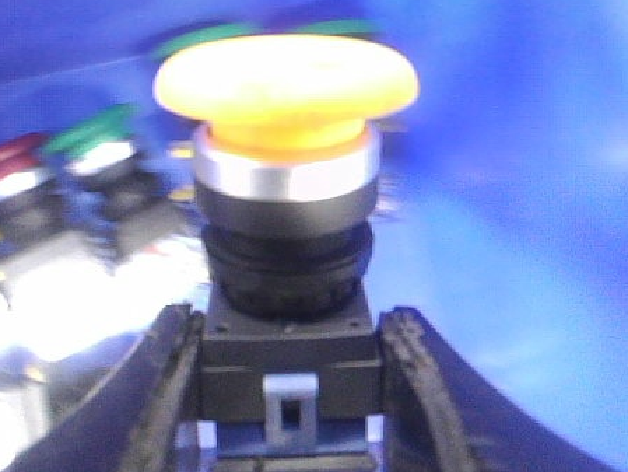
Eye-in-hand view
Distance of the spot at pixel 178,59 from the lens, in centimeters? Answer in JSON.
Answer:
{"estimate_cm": 10.9}
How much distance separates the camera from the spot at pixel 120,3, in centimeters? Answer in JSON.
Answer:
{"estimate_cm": 21.1}
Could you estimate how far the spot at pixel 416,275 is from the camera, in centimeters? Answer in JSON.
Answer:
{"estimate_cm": 27.1}
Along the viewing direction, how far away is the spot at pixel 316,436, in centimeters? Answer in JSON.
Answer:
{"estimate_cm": 9.0}
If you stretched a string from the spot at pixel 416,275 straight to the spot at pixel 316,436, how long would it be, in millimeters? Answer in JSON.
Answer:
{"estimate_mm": 186}
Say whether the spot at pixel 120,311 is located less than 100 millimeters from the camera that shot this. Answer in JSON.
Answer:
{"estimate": false}
